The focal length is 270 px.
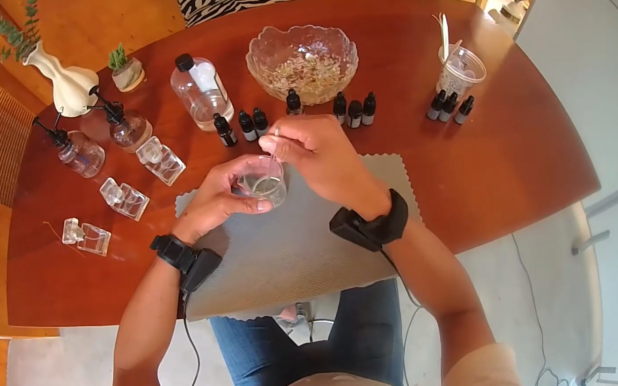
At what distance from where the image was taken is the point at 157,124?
489 millimetres

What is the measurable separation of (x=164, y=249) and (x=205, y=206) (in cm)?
8.2

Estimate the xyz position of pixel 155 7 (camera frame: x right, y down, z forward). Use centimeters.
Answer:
(-106.0, -142.4, 142.3)

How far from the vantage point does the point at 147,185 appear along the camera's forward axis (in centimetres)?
44.1

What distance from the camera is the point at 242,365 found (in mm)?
494

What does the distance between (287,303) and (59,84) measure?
2.405 feet

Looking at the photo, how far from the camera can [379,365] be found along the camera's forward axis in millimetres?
469

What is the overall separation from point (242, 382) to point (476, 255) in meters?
1.234

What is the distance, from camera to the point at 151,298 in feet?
0.985

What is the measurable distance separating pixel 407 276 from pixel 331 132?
0.206 metres

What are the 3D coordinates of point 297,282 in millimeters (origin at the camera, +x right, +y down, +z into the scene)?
(-14, 126, 371)

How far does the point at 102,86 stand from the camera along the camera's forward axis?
530mm

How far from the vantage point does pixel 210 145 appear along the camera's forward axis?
18.44 inches

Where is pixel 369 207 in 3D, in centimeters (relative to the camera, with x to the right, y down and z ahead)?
(6.3, 1.4, 27.9)

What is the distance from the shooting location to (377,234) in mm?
289

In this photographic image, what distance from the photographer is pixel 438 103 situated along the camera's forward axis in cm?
42.6

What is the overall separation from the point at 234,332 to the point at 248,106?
0.476 metres

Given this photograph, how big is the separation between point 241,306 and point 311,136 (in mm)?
262
